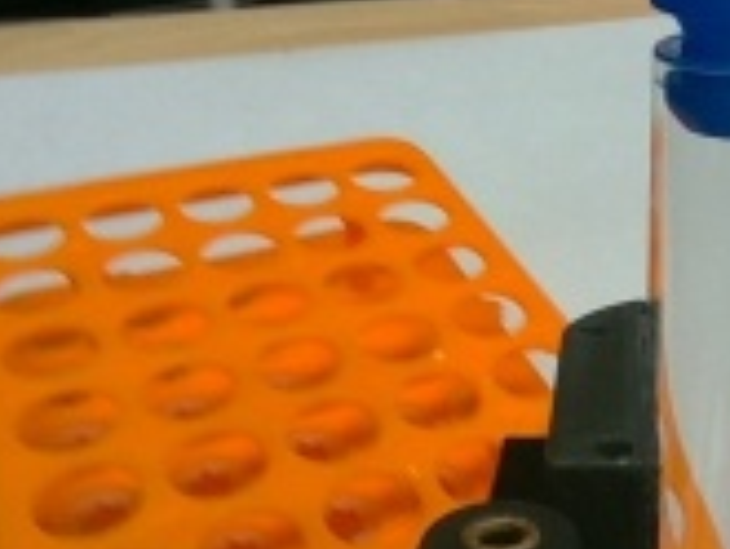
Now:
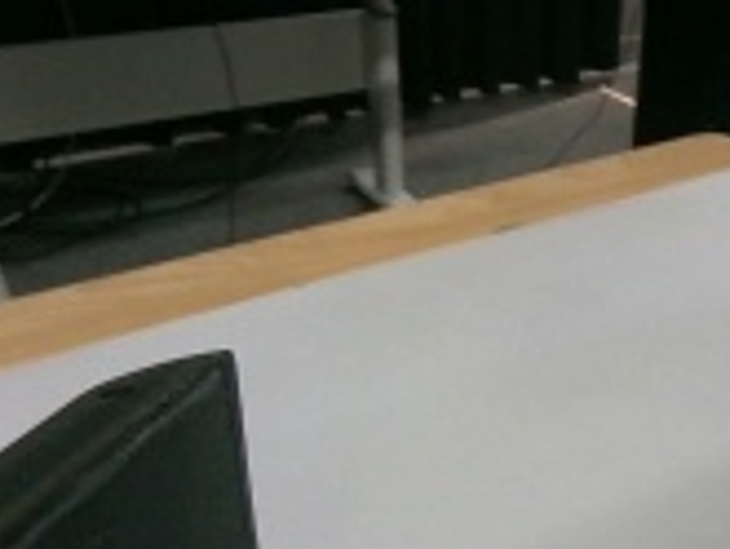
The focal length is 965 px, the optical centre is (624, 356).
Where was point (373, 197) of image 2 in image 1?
hidden
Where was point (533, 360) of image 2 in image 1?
out of view
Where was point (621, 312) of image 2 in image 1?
out of view
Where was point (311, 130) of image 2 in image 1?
out of view
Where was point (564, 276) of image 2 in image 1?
out of view
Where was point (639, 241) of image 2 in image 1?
out of view
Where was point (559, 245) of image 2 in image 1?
out of view
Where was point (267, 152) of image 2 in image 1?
out of view
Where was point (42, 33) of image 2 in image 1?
out of view
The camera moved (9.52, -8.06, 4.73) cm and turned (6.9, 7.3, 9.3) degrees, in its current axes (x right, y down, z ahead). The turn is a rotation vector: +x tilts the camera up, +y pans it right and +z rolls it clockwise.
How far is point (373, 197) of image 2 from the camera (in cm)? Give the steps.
In image 1: hidden, so can't triangulate
Depth by eye ≈ 200.4 cm
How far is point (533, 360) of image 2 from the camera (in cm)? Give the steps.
In image 1: out of view, so can't triangulate
Depth by eye ≈ 43.9 cm
